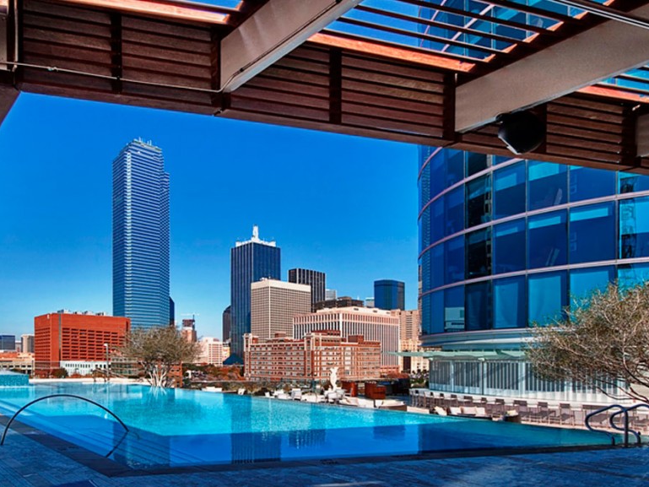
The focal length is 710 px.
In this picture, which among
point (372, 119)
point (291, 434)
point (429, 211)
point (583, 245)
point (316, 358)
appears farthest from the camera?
point (316, 358)

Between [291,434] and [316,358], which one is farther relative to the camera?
[316,358]

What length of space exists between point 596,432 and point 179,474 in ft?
26.8

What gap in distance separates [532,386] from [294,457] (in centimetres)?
1474

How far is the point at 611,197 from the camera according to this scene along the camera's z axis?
21.1 meters

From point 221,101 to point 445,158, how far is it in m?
23.0

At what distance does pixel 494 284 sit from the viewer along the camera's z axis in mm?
23915

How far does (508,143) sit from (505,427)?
9662 millimetres

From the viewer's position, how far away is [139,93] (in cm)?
443

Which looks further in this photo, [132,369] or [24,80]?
[132,369]

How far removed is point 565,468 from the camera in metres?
7.22

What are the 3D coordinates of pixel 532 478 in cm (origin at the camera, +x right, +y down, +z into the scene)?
(188, 213, 656)

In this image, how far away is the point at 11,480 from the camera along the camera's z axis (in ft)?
20.6

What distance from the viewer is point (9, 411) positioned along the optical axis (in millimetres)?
16164

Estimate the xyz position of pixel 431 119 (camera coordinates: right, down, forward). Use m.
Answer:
(0.81, -0.94, 5.45)

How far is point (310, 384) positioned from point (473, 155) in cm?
1026

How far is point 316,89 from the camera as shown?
4.95m

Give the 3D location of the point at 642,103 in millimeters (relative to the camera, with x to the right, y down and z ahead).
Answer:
(2695, -1190, 6189)

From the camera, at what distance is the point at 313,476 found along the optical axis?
6502 mm

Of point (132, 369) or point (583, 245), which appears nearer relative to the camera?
point (583, 245)

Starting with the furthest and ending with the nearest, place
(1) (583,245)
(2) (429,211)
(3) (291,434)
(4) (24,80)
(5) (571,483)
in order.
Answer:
1. (2) (429,211)
2. (1) (583,245)
3. (3) (291,434)
4. (5) (571,483)
5. (4) (24,80)

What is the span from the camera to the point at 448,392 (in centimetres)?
2552

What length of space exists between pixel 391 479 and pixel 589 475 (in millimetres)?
1909
